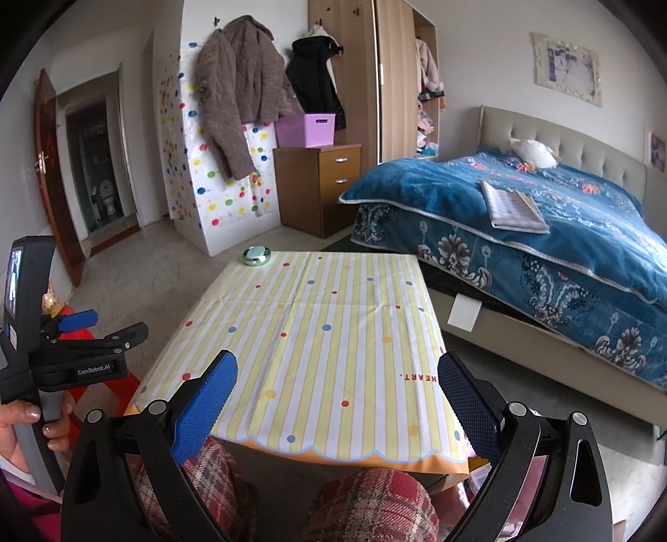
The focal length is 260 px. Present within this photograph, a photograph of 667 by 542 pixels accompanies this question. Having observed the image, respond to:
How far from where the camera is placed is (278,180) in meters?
1.687

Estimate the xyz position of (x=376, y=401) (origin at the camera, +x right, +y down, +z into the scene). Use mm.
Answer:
(49, 149, 297)

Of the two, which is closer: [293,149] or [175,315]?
[175,315]

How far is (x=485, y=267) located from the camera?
573 millimetres

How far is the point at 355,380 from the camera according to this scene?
326 millimetres

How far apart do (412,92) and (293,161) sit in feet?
3.703

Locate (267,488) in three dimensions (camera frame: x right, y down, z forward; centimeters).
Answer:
(-18.4, 54.6, 50.5)

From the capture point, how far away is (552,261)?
0.433m

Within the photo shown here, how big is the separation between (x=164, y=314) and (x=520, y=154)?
8.487ft

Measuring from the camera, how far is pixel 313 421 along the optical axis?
27.6 centimetres

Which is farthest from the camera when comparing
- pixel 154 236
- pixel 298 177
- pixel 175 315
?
pixel 154 236

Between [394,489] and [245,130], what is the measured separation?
5.873ft

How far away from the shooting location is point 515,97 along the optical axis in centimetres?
148.0

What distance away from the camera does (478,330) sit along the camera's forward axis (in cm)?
68.1

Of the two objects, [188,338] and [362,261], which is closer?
[188,338]

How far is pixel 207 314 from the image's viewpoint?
0.442 m

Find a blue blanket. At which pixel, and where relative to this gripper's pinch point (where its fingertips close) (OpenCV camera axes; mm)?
[542,233], offset (460, -149, 306)

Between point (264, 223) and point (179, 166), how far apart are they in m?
0.743
